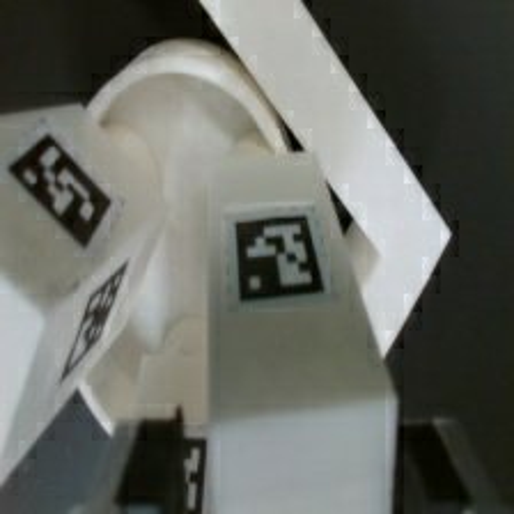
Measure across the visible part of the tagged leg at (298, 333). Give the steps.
Actual span ≈ 3.3 cm
Opposite edges: (209, 333), (368, 333)
Span in the image = 368 - 209 = 159 px
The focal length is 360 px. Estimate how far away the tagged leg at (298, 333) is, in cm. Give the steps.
Distance from the camera = focal length · actual span / span in the image = 360 · 3.3 / 159 = 7.5 cm
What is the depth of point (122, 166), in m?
0.12
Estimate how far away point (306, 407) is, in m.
0.07
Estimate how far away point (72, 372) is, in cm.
10.3
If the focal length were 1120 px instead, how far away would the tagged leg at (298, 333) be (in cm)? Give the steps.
Distance from the camera = focal length · actual span / span in the image = 1120 · 3.3 / 159 = 23.2 cm
